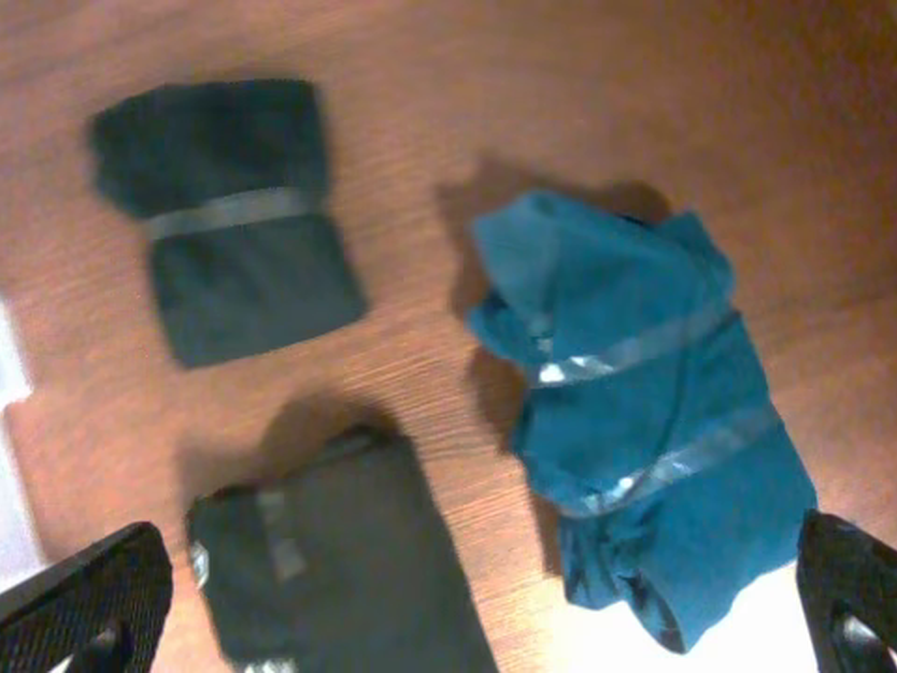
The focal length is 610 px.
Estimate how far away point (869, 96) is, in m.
0.371
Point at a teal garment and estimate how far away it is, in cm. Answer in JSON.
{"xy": [653, 442], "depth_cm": 29.2}
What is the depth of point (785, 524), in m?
0.293
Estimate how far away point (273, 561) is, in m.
0.314
